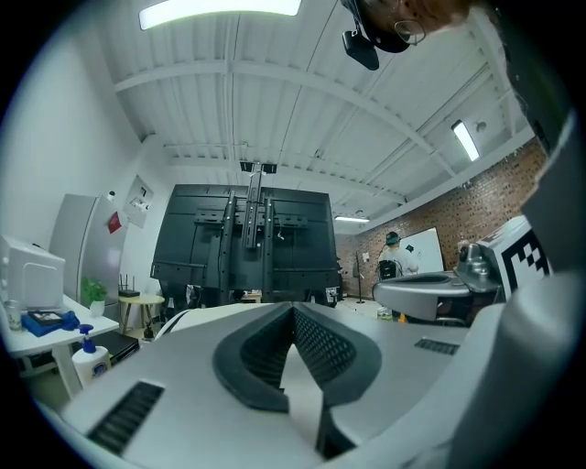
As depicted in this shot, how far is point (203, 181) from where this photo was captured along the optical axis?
269.4cm

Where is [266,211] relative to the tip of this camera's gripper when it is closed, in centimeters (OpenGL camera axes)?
(-15.5, 17.5, -65.0)

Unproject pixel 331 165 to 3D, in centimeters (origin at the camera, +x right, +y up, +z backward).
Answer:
(76.3, 133.2, -251.3)

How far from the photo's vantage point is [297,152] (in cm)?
219.9

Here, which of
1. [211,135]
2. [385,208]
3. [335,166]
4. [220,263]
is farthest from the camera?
[385,208]

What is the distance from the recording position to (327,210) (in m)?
1.022

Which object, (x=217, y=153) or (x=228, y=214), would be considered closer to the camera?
(x=228, y=214)

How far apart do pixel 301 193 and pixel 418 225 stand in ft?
13.287

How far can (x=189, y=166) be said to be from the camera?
198.7 cm

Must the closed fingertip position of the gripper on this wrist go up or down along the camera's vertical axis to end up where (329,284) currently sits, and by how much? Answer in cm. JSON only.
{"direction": "down", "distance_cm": 26.3}

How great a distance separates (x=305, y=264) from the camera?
828 millimetres

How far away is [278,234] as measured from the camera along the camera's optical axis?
0.715 meters

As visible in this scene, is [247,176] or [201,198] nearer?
[201,198]

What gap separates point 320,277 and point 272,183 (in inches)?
105.02

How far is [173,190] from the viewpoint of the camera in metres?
0.848

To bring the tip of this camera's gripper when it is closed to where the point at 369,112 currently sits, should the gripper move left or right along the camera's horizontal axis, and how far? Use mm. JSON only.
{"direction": "right", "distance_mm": 967}

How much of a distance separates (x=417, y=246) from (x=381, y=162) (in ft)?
8.242

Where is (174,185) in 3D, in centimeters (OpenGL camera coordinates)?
(-243.6, 97.5, -224.4)

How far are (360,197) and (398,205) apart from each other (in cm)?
167.7

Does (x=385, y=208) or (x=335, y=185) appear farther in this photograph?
(x=385, y=208)

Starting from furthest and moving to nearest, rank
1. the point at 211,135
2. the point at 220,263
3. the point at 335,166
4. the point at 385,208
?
the point at 385,208 > the point at 335,166 > the point at 211,135 > the point at 220,263

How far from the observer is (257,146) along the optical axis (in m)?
2.024

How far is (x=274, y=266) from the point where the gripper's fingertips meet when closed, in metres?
0.698

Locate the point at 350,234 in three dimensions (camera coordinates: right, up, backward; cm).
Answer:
(228.9, -8.4, -531.1)

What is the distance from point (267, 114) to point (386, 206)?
14.668 ft

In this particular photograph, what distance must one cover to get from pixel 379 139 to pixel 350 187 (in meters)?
1.223

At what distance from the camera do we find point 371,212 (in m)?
4.596
